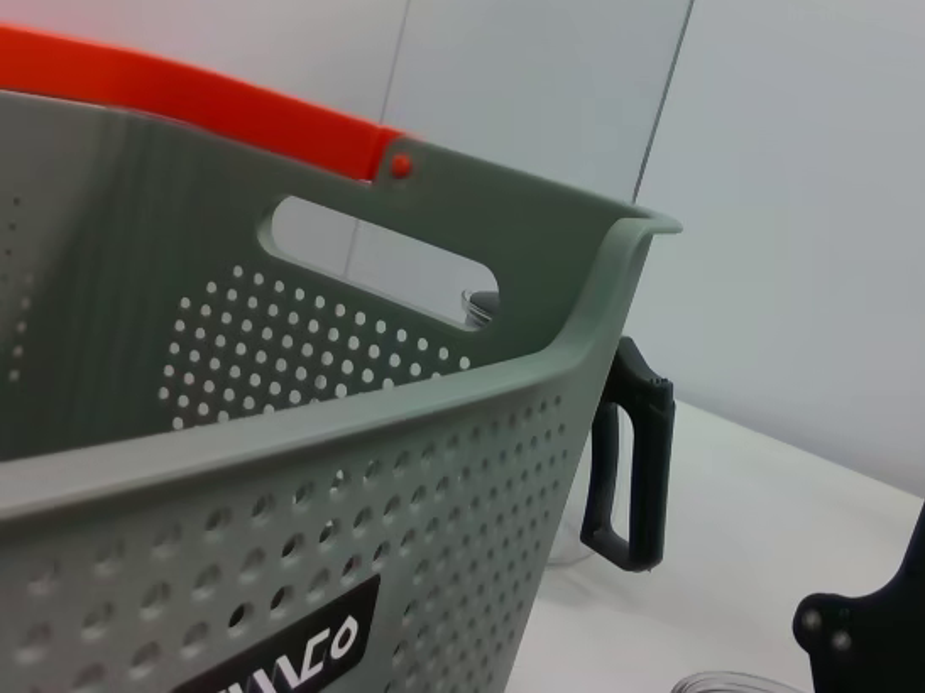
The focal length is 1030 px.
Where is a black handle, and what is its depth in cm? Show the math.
Location: (636, 389)
Edges: (620, 566), (637, 349)
Span in the image = √((637 - 620)² + (566 - 349)²) = 218 px
Actual span ≈ 10.4 cm
Depth = focal length · actual span / span in the image = 1030 · 10.4 / 218 = 49.1 cm
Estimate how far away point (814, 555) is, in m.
0.64
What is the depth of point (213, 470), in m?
0.15
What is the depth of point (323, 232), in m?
0.59
